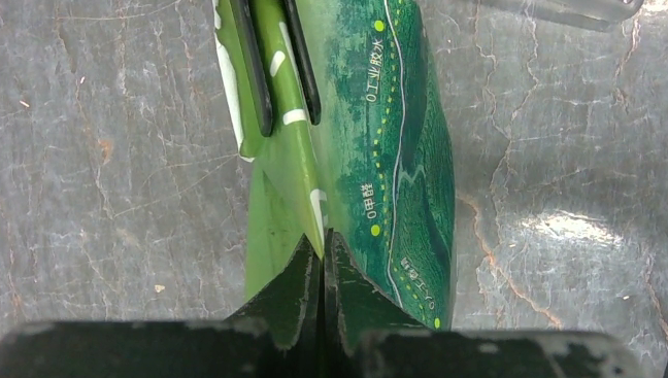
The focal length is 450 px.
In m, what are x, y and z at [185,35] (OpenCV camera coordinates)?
(-0.115, -0.118, 0.340)

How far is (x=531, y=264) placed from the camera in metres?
0.303

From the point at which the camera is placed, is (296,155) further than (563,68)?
No

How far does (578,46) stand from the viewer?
0.279 m

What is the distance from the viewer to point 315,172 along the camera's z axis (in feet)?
0.406

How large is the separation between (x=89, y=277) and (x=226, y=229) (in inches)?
5.72

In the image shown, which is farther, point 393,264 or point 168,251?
point 168,251

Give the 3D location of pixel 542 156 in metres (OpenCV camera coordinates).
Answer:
(0.137, -0.022, 0.292)

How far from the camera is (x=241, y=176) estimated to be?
1.130 ft

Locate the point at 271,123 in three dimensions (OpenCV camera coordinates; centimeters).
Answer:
(-1.8, -1.8, 12.5)

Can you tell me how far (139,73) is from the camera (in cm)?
35.3

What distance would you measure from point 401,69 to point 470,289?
0.612ft

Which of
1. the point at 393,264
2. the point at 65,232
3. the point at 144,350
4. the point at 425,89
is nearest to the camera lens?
the point at 144,350

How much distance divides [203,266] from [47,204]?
0.522 feet

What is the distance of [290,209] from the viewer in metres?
0.131

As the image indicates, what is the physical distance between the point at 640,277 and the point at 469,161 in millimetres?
132

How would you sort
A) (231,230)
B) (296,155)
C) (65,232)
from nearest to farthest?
(296,155) → (231,230) → (65,232)

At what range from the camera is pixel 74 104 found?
37.1 cm

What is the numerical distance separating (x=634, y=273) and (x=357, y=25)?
247 mm

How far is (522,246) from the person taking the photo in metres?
0.303

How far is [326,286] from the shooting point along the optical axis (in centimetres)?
9.9

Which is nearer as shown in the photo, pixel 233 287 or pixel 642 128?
pixel 642 128

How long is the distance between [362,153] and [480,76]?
0.516ft
